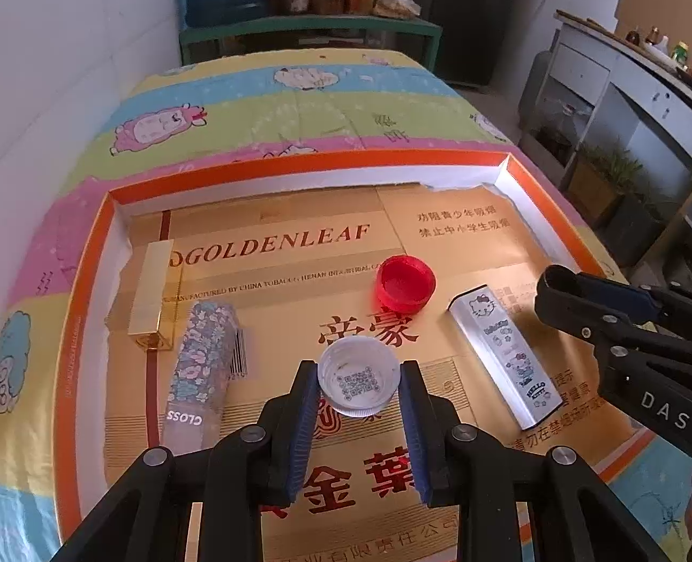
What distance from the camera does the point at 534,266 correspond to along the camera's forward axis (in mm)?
197

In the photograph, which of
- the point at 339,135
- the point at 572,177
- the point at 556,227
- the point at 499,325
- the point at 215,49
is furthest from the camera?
the point at 215,49

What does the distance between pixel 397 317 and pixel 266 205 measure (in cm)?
11.3

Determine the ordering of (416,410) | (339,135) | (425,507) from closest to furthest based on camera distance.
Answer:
1. (416,410)
2. (425,507)
3. (339,135)

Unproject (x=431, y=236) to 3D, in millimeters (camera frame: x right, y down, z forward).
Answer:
(55, -28, 205)

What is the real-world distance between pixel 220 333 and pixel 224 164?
4.39 inches

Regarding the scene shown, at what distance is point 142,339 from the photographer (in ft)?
0.449

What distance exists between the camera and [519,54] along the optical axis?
1.597 meters

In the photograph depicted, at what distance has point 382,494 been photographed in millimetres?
116

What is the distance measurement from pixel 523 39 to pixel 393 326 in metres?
2.386

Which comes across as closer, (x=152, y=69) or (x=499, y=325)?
(x=499, y=325)

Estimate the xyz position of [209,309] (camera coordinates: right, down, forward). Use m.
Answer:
(-0.062, 0.013, 0.141)

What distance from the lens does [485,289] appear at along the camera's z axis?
167mm

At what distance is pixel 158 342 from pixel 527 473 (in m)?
0.159

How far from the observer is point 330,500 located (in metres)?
0.114

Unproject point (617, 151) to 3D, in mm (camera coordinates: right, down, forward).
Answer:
(1147, -560, 971)

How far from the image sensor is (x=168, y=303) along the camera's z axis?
0.161m

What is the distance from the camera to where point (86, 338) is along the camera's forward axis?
0.425 feet

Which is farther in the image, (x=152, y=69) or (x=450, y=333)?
(x=152, y=69)

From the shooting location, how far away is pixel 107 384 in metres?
0.132

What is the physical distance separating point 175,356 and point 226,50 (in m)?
1.762

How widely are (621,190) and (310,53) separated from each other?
1.139 m

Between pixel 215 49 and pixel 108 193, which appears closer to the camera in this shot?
pixel 108 193
